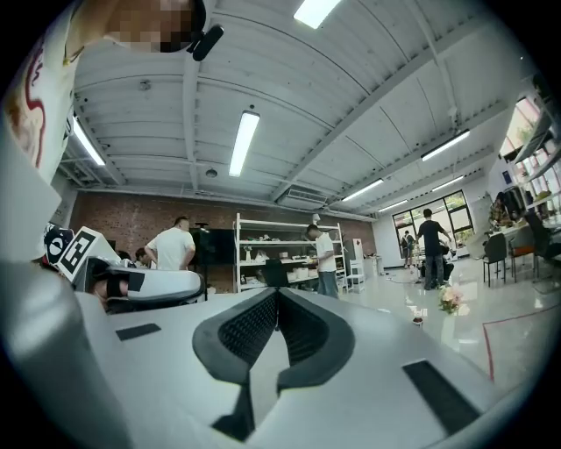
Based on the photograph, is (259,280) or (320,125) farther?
(259,280)

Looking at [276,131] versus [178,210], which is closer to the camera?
[276,131]

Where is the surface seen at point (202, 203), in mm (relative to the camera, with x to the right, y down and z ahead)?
(-2070, -499, 3152)

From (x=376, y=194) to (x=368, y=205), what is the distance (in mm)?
871

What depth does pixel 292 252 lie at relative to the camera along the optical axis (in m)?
3.870

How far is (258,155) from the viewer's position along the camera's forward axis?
8.187ft

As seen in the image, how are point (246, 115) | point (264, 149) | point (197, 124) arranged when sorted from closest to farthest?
1. point (246, 115)
2. point (197, 124)
3. point (264, 149)

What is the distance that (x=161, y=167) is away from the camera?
7.438 ft

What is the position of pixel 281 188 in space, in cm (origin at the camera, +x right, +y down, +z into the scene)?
(1.0, -88.7, 348.5)

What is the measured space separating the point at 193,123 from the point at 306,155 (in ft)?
6.961

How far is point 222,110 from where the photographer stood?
1.501m

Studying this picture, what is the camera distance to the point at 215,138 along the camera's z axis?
6.442ft

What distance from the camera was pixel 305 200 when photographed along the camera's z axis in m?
3.820

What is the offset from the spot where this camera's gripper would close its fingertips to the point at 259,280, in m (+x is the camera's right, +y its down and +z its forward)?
(-0.505, 1.276, 2.769)

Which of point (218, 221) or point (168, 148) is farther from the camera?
point (218, 221)

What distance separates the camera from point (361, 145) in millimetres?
2219

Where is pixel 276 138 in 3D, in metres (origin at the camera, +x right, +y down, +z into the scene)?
(-0.086, -1.479, 2.112)

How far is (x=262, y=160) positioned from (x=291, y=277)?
267.5 centimetres

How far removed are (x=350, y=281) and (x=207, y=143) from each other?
17.029ft

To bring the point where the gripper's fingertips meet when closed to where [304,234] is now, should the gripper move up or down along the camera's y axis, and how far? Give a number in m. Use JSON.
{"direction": "down", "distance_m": 0.339}

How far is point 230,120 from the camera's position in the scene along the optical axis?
66.20 inches

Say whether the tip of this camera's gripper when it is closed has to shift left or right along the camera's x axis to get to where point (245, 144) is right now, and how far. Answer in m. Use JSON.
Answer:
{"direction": "left", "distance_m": 0.490}

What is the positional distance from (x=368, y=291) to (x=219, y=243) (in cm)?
401.4

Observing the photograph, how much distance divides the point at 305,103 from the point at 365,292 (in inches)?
171.08

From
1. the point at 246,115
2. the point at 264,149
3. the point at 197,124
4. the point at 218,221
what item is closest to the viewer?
the point at 246,115

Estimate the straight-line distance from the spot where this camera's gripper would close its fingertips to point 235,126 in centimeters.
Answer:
243.4

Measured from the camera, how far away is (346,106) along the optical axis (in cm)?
147.7
